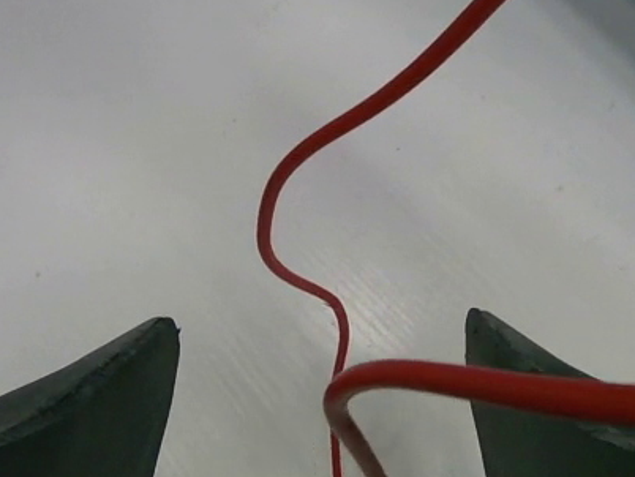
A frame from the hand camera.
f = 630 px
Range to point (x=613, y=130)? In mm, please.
285mm.
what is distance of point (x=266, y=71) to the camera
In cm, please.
33.5cm.
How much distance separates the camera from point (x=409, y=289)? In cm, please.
27.0cm.
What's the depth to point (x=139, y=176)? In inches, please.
12.7in.
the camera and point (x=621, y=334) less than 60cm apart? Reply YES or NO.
YES.
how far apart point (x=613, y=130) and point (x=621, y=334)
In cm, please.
9.8cm.
